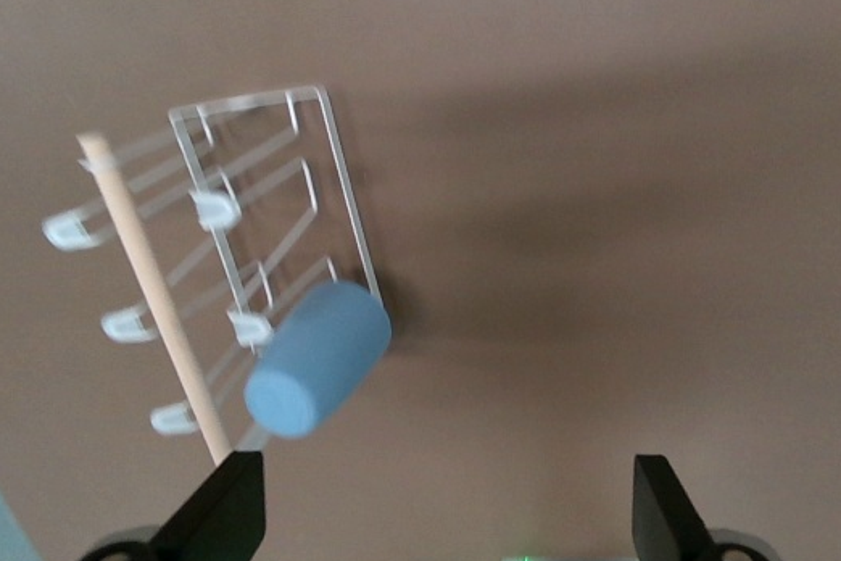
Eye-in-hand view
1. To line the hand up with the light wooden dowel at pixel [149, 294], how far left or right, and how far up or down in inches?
Left 8 inches / up 0 inches.
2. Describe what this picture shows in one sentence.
A robot gripper's two dark jaws are in front of a white wire rack that has a light-blue cup on one corner and a light wooden rod along one side, all against a brown surface.
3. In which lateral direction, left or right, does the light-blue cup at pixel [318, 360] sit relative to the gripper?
Left.
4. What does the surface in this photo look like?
It is a plain brown surface with soft shadows across it.
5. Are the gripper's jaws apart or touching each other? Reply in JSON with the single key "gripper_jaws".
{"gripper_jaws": "apart"}
